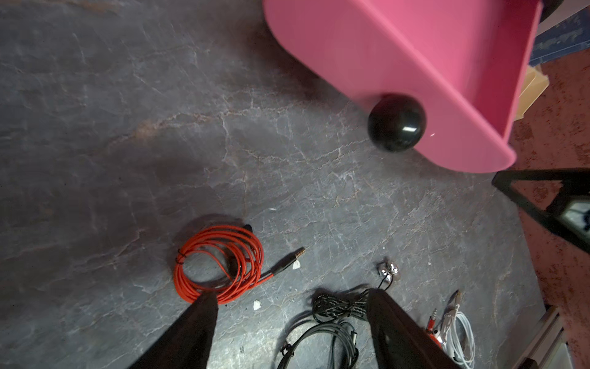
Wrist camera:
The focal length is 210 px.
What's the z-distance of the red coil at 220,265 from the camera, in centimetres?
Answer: approx. 17.0 cm
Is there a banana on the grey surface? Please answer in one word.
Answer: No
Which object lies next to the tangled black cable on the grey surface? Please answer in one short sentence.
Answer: A coiled red cable lies next to the black cable.
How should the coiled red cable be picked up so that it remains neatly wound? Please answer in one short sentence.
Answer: Grasp several loops of the coil together and lift it gently, without pulling on the loose plug end.
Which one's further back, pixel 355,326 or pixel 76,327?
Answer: pixel 355,326
